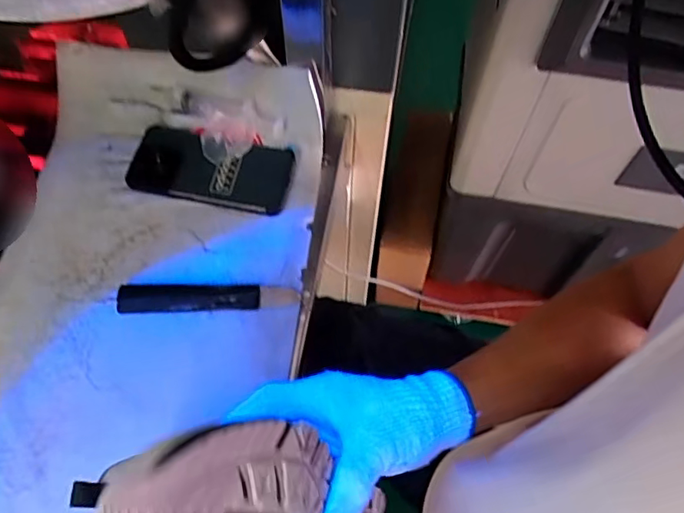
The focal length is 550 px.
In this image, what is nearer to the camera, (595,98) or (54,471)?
(54,471)

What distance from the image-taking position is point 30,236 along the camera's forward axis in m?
0.541

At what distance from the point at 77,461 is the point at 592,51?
0.643m

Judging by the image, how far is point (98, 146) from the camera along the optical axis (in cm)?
58.9

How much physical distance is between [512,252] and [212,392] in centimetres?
71.0

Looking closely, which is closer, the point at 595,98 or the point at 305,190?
the point at 305,190

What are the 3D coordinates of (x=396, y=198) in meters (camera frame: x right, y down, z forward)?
(0.124, -0.133, 1.259)

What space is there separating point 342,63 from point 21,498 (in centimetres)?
52.7

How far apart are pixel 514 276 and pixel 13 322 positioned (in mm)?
921

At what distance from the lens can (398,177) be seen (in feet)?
4.047

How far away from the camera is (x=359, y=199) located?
78.6cm

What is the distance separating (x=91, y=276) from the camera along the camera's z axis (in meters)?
0.533

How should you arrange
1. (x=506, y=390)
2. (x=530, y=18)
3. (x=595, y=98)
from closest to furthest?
1. (x=506, y=390)
2. (x=530, y=18)
3. (x=595, y=98)

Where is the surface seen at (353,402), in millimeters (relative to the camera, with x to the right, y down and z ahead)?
(8, 104, 388)

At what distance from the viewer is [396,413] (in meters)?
0.376

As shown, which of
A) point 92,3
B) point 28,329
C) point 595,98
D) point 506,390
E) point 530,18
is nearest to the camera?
point 92,3

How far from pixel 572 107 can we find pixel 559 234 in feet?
0.984

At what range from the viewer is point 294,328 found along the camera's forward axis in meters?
0.521

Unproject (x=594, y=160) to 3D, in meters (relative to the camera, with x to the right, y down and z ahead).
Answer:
(0.347, -0.133, 0.753)

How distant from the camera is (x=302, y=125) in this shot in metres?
0.584

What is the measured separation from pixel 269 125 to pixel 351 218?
26.4 centimetres

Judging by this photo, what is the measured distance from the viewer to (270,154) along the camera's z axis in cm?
58.0
